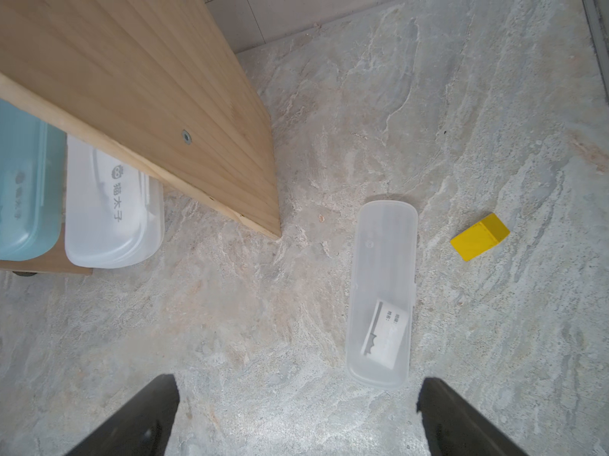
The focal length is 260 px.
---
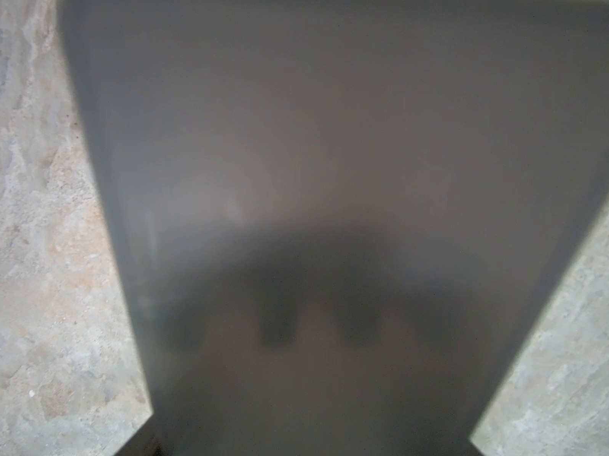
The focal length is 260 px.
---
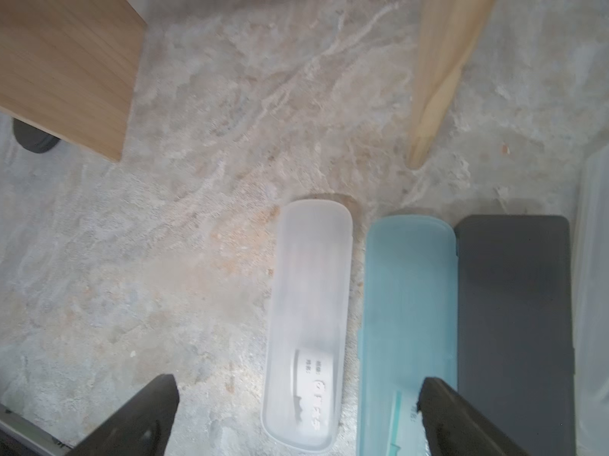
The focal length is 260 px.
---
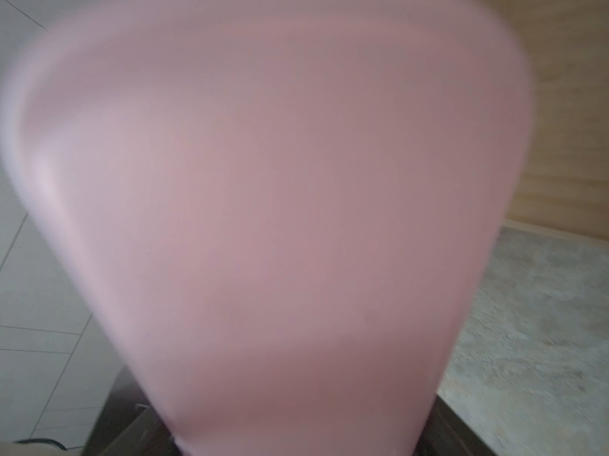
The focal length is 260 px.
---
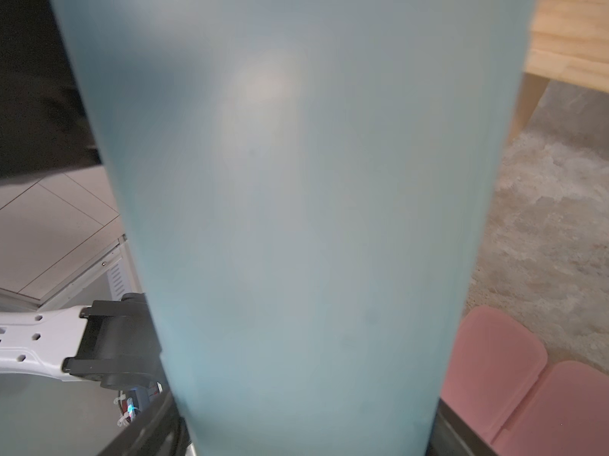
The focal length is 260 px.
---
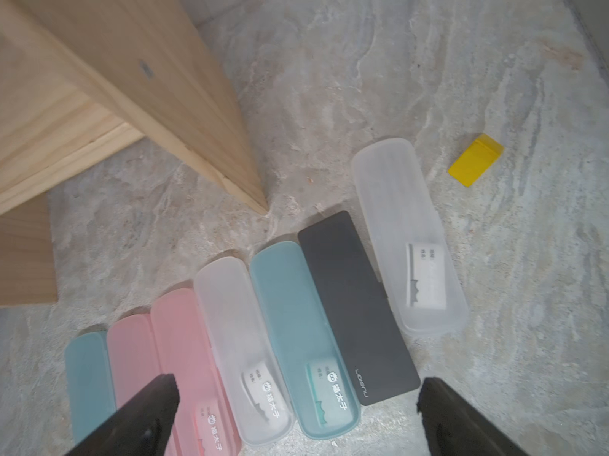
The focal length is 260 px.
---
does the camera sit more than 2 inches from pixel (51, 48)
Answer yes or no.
Yes.
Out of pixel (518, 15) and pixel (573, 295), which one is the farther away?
pixel (518, 15)
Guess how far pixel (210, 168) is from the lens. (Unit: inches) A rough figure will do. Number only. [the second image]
8
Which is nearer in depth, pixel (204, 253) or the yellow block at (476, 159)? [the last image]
yellow block at (476, 159)
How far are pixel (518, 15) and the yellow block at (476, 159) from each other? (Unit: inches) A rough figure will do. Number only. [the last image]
7
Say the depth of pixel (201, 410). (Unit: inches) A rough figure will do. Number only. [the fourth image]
3
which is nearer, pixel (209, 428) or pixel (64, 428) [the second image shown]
pixel (209, 428)
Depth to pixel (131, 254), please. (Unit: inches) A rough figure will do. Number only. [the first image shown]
7
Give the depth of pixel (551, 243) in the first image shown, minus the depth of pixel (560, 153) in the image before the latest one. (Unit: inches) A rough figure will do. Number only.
-3
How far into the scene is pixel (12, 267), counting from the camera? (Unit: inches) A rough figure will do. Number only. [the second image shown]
9
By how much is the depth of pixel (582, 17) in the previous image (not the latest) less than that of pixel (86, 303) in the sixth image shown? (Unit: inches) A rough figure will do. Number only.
8
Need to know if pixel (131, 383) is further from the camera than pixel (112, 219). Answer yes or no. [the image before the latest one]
No.
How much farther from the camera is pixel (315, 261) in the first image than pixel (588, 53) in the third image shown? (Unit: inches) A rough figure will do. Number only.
5
